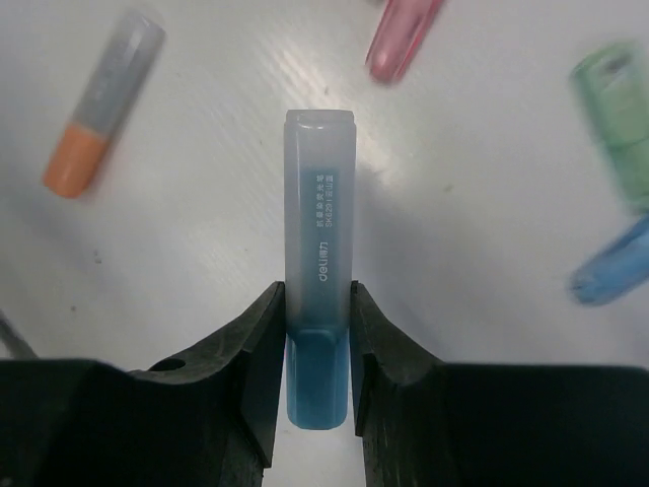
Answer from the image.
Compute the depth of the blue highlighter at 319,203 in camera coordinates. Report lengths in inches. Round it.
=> Roughly 5 in from the viewpoint.
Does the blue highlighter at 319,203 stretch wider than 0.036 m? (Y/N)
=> N
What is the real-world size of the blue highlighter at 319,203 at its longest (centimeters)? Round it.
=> It comes to about 11 cm.
